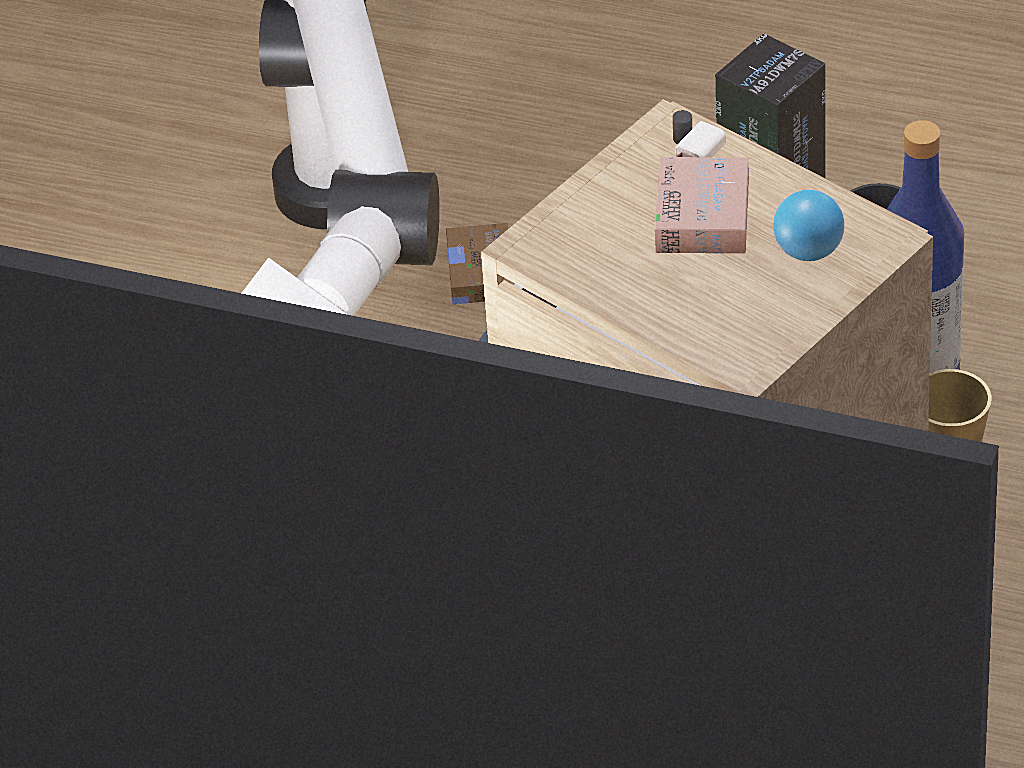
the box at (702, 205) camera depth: 334 cm.
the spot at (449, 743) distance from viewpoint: 326 cm.
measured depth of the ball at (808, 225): 328 cm.
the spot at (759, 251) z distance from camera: 334 cm.
